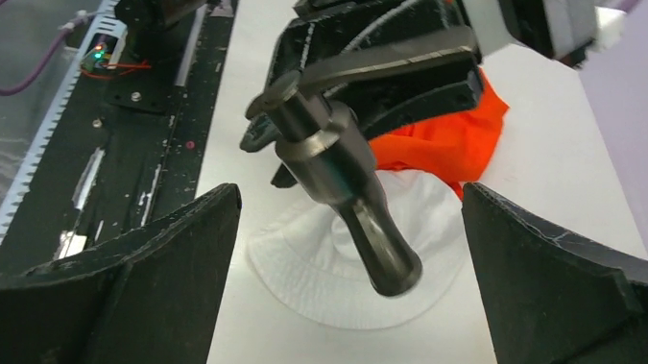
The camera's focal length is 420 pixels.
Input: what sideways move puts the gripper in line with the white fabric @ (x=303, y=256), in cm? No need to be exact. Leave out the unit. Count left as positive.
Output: +5
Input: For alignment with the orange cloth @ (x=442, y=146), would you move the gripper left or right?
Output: right
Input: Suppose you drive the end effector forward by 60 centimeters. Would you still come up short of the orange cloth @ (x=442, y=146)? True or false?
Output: False
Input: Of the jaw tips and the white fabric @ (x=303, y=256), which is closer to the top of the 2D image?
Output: The jaw tips
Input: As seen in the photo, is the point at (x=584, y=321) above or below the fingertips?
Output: Below
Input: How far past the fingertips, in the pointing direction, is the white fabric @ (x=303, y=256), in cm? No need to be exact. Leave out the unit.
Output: 10
